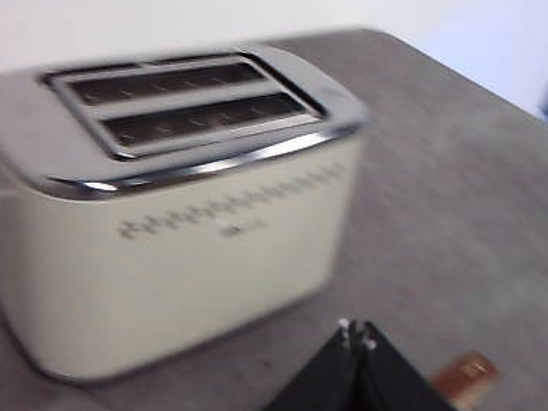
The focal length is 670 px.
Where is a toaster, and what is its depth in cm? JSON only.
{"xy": [167, 195], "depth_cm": 38.9}
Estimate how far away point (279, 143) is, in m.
0.435
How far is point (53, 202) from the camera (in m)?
0.362
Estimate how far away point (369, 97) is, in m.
0.938
